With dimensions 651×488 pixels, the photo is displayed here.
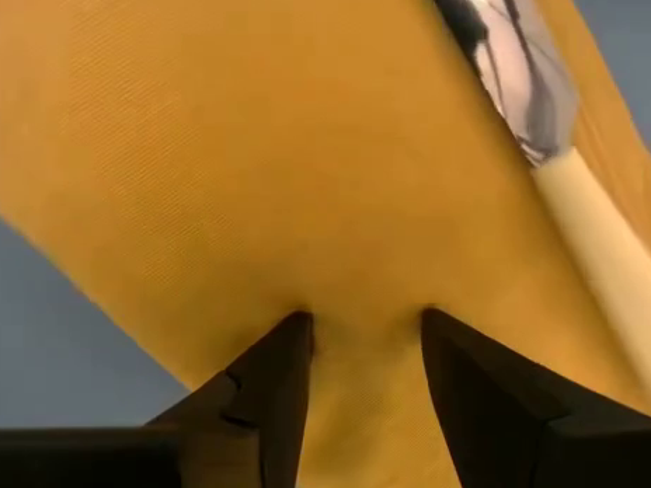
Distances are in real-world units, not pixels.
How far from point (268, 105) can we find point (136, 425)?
0.076 meters

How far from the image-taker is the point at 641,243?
10.5 cm

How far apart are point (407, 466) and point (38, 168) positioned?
0.109 metres

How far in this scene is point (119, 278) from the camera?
9.3 cm

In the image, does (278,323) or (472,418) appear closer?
(472,418)

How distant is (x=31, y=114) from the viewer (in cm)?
8.1

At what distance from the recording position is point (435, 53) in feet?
0.308

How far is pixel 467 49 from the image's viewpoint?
93mm

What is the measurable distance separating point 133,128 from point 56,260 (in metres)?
0.030

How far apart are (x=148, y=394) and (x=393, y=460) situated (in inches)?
2.48

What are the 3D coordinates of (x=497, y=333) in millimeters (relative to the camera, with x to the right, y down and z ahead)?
(42, 22, 111)

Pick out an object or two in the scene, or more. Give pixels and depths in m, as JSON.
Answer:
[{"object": "yellow napkin", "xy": [366, 305], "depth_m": 0.105}, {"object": "cream-handled utensil", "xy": [596, 229], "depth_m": 0.102}]

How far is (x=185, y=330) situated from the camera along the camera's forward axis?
0.099 m

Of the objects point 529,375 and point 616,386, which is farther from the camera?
point 616,386

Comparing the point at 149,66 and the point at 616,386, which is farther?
the point at 616,386

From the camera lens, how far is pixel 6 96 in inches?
3.13

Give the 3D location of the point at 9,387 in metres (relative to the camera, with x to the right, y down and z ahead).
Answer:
(-0.062, 0.028, 0.087)

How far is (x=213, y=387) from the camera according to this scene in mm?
69
